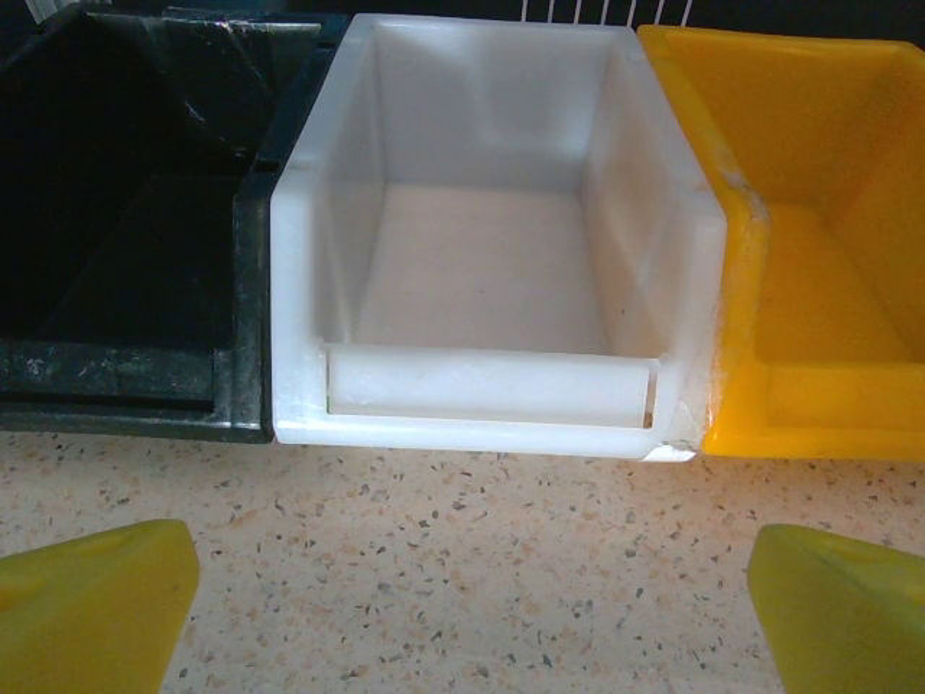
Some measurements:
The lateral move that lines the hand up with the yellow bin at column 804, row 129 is 155 mm to the right.
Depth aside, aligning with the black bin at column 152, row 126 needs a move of 156 mm to the left and 45 mm up.
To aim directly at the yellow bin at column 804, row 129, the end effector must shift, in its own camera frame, up.
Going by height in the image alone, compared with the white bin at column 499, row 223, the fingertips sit lower.
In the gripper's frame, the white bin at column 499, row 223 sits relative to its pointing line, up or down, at 1 mm up.
